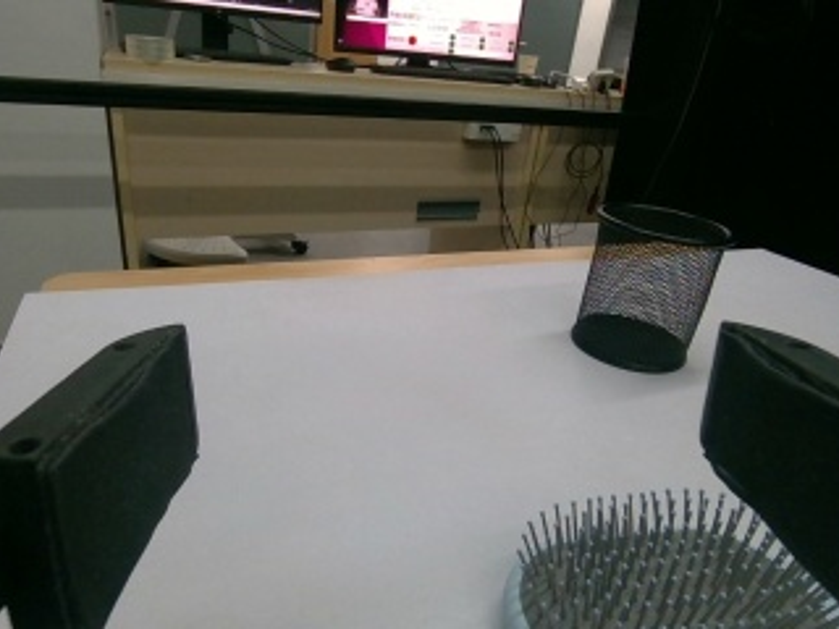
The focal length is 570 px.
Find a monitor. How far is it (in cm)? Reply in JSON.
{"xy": [465, 32], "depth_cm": 181.9}
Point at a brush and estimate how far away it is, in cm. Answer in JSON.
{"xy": [654, 562], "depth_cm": 21.5}
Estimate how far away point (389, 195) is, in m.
1.640
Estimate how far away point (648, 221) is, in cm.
42.1
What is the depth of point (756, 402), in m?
0.085
